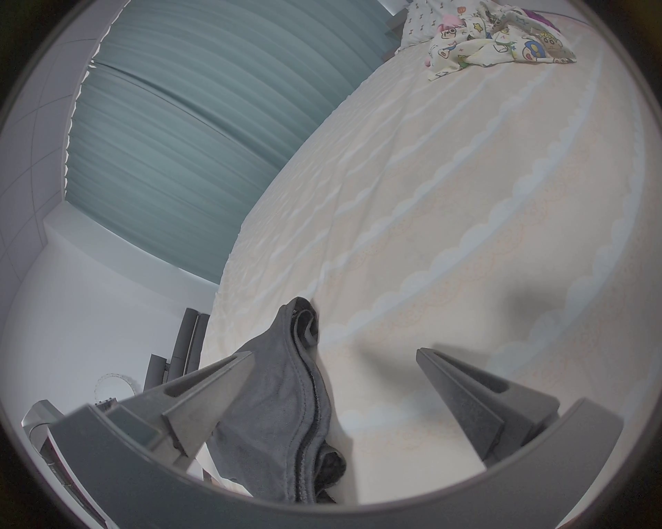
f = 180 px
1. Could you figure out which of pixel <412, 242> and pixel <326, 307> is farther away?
I'd go with pixel <326, 307>.
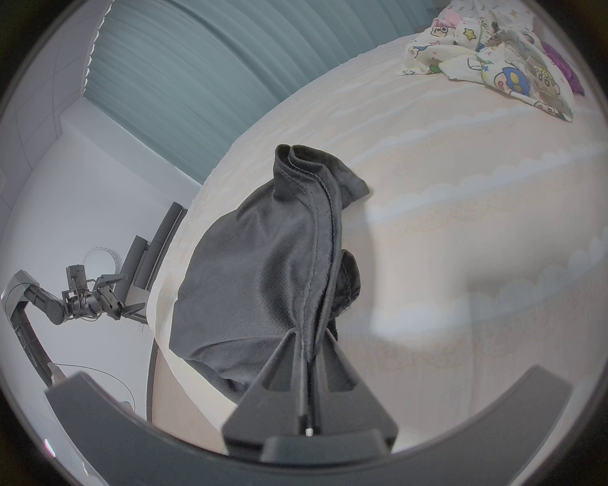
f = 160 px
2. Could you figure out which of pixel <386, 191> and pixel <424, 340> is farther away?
I'd go with pixel <386, 191>.
